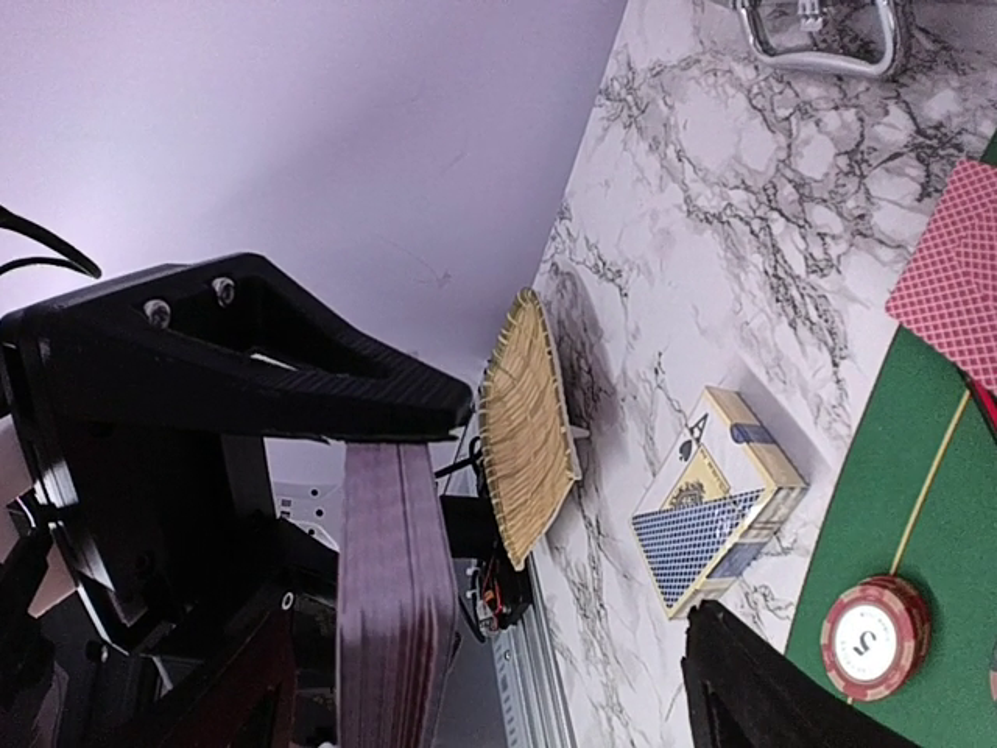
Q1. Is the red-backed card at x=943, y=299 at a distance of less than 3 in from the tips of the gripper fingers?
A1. no

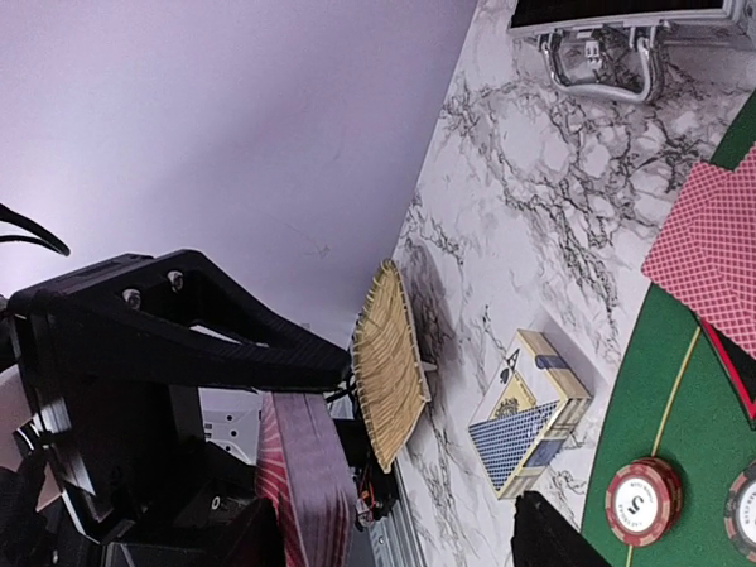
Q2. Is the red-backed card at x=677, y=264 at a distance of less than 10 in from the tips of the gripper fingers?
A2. yes

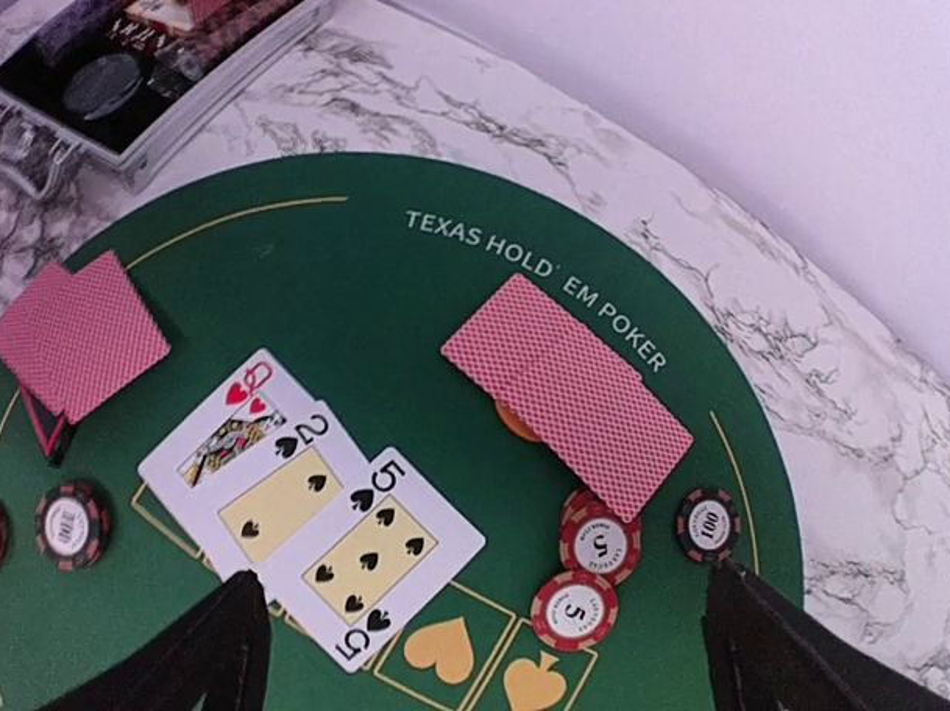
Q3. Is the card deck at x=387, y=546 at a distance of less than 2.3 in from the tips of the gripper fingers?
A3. no

